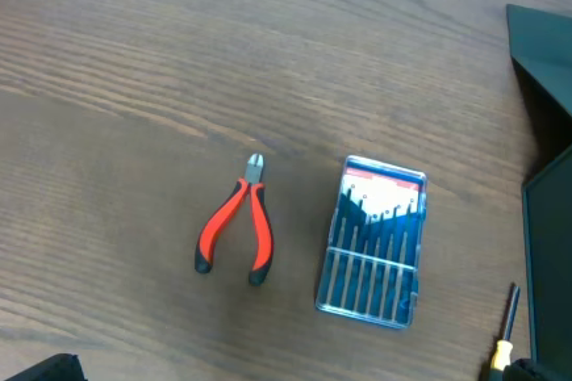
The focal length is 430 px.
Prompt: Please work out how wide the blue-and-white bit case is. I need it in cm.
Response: 7.3 cm

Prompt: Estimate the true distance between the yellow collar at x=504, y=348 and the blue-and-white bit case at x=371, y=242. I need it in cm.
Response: 12.3 cm

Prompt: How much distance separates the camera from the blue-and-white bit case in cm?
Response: 33.2 cm

